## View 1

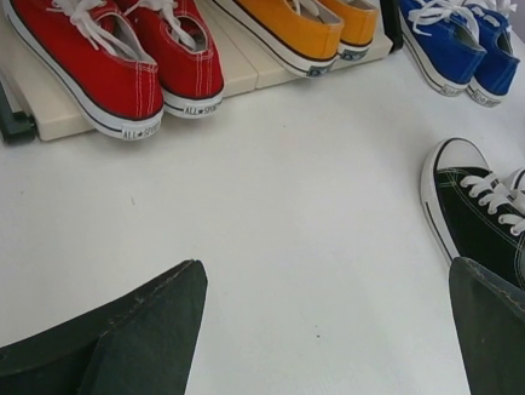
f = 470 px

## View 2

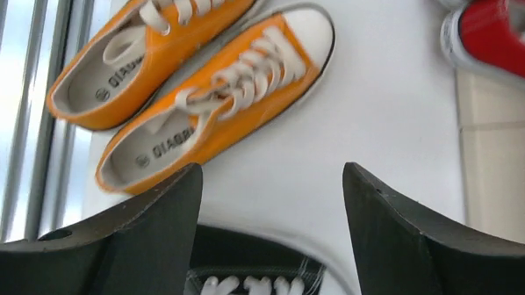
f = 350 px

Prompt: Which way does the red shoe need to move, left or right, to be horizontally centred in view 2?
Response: left

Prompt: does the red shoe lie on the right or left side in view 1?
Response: left

